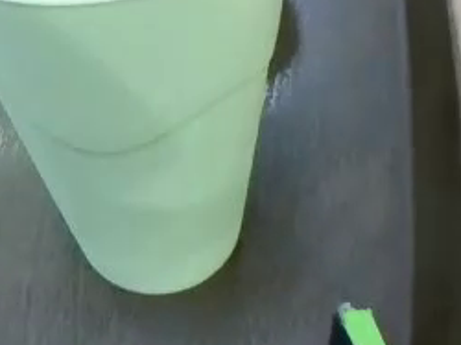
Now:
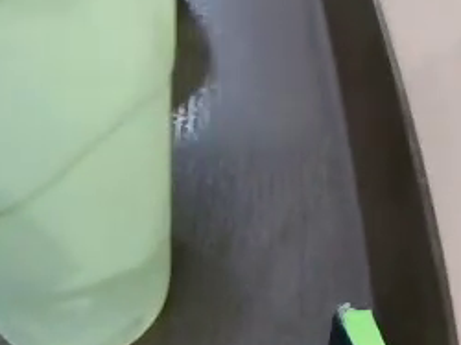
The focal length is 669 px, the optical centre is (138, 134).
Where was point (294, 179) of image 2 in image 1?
[359, 161]
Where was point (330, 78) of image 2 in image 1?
[404, 76]
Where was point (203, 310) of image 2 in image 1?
[266, 263]
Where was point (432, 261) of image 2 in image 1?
out of view
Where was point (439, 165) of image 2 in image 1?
out of view
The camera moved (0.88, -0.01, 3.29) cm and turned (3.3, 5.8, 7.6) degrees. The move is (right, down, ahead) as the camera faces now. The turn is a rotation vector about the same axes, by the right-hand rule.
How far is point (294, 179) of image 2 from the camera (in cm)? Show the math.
Same point in image 1: (359, 161)
Lens distortion: too large to triangulate
Estimated depth ~ 24.1 cm
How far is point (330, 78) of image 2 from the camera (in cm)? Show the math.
Same point in image 1: (404, 76)
Lens distortion: too large to triangulate
Estimated depth ~ 27.0 cm
